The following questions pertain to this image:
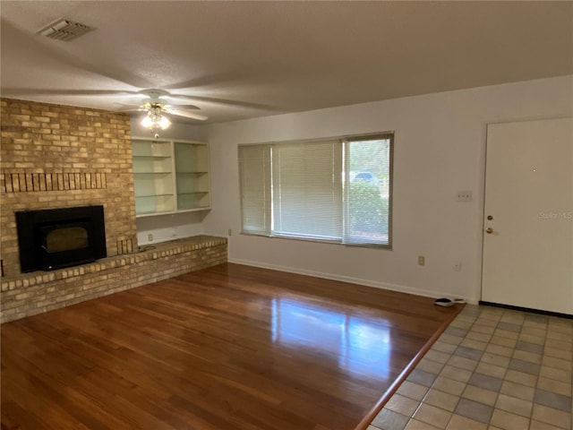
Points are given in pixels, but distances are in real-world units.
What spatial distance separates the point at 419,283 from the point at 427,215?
832mm

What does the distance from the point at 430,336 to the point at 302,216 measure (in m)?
2.58

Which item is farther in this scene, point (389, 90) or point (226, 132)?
point (226, 132)

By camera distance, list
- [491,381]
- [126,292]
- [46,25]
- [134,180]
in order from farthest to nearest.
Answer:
1. [134,180]
2. [126,292]
3. [491,381]
4. [46,25]

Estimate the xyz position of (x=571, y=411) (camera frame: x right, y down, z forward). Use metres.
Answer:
(1.72, 1.19, 2.19)

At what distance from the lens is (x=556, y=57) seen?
286cm

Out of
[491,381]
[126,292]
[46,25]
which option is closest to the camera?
[46,25]

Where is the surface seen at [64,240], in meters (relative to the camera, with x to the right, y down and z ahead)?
(-2.69, 0.31, 4.37)

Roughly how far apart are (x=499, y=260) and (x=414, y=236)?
0.91m

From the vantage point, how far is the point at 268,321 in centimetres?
366

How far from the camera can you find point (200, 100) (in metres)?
4.12

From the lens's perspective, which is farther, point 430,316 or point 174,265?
point 174,265

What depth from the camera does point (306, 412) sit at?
225 centimetres

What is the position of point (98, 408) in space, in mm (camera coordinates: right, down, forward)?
(-1193, 1233, 2301)

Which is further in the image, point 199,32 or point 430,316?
point 430,316

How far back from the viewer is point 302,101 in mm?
4355

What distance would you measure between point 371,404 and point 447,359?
896 mm

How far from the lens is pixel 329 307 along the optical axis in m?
4.02

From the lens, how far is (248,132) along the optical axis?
570 cm

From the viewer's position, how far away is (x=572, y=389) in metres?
2.41

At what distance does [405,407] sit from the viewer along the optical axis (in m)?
2.27

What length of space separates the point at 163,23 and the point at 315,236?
3608mm

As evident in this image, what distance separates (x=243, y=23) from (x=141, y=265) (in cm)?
377
